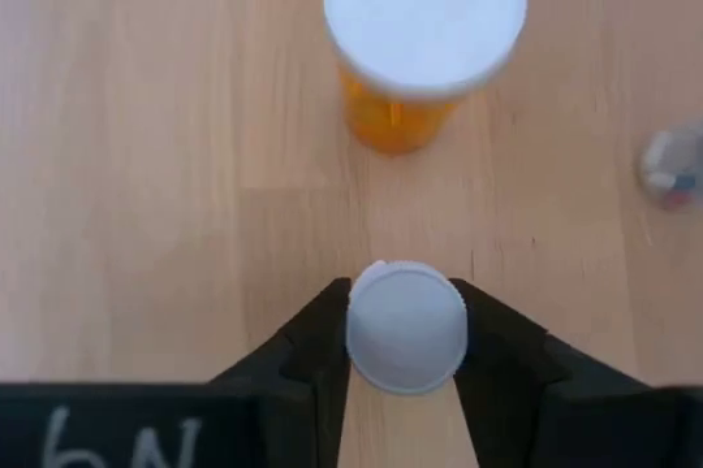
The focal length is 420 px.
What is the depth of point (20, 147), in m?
0.15
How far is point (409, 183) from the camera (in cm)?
15.5
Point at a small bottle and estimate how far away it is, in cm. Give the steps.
Position in the image: (406, 324)
Edge pixels: (406, 260), (406, 394)
Size in pixels = 394 - 260 = 134 px
Actual size ≈ 2.7 cm
Depth = focal length · actual size / size in pixels = 420 · 2.7 / 134 = 8.5 cm
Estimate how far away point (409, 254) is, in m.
0.15
